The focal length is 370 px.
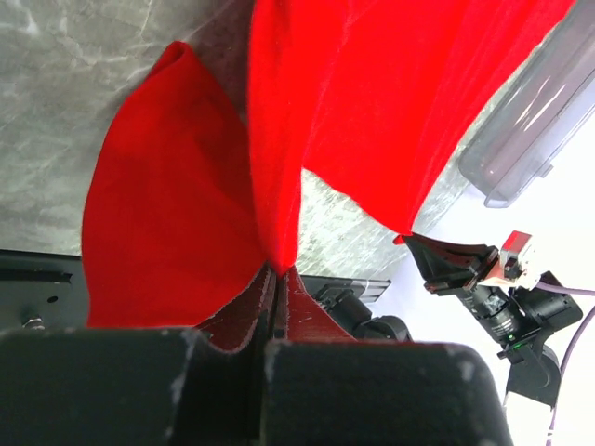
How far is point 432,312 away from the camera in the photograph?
2.872ft

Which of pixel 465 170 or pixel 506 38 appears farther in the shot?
pixel 465 170

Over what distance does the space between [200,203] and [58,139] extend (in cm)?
7.9

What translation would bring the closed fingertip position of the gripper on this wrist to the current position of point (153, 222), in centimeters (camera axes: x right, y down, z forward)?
(-7.5, -1.9, 5.7)

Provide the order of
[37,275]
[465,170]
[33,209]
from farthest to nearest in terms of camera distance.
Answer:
1. [465,170]
2. [37,275]
3. [33,209]

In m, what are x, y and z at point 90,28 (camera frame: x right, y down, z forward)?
(-0.093, -0.089, 0.163)

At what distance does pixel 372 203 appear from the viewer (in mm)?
487

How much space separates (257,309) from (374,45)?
279 mm

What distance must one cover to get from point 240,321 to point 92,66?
15.8 cm

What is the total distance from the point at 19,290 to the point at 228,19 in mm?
201

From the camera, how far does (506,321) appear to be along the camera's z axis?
0.504 meters

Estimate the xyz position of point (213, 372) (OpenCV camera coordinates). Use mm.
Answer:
(-10, 18, 45)

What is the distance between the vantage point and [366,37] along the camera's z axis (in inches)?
11.36

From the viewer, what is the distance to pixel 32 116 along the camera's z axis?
0.170 meters

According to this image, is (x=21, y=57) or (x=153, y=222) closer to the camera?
(x=21, y=57)

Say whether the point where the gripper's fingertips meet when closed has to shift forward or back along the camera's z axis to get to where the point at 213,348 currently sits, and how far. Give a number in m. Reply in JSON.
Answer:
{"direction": "back", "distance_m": 0.108}

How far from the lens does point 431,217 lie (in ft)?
2.622

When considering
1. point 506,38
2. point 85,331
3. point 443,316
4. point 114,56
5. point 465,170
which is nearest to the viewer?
point 85,331

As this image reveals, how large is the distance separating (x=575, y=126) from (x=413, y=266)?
461 mm

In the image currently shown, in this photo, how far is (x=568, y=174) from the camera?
0.781 m

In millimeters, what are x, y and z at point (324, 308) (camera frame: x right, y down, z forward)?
(51, 149, 651)

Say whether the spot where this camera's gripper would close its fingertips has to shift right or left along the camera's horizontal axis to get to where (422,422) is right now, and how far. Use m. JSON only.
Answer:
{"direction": "right", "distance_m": 0.016}

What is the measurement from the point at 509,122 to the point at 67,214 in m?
0.639

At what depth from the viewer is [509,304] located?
50.4 cm

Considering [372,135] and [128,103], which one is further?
[372,135]

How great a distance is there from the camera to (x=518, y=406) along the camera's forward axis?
0.498 meters

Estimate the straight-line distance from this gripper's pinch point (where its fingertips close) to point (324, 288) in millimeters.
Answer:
472
